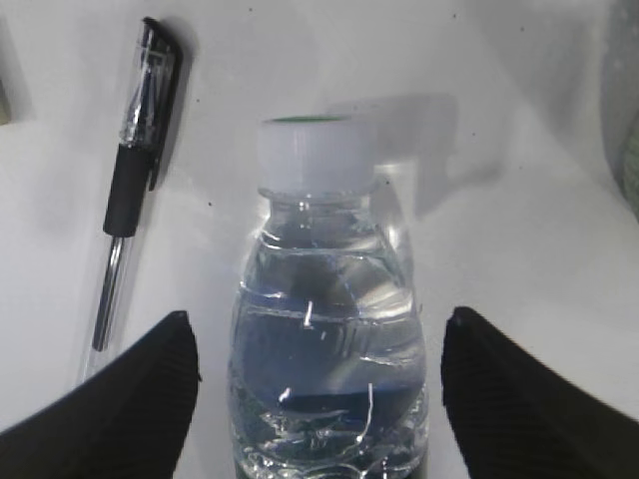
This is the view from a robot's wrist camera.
**Question:** In the displayed image, does the bottle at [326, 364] lie down or up relative to the white cap at [312, 155]? Answer in JSON.
**Answer:** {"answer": "down"}

**Question:** Quick one: the white cap at [312, 155] wider than 1 cm? Answer in JSON.
**Answer:** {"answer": true}

